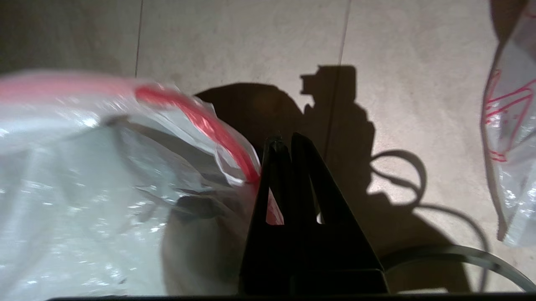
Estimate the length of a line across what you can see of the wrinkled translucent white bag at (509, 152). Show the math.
Physical span ≈ 23.1 cm
Edge pixels: (509, 39), (509, 245)
Apparent span = 245 - 39 = 206 px
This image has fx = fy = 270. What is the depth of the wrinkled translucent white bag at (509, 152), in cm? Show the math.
Distance = focal length · physical span / apparent span = 270 · 23.1 / 206 = 30.3 cm
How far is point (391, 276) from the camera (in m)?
0.353
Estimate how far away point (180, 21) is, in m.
0.403
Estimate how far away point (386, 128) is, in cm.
34.3
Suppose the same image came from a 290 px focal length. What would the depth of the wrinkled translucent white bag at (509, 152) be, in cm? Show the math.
Distance = focal length · physical span / apparent span = 290 · 23.1 / 206 = 32.5 cm
